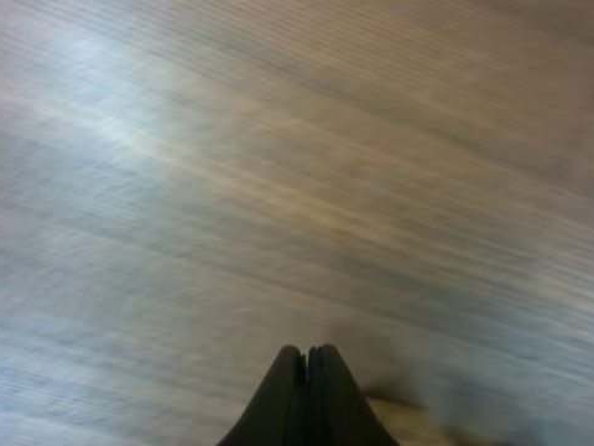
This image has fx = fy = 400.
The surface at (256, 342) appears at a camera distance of 14.4cm.
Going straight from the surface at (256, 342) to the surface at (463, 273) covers 8.0cm.
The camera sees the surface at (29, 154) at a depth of 13.9cm.
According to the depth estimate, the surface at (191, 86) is 14.2cm from the camera.
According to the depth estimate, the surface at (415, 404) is 14.8cm from the camera.
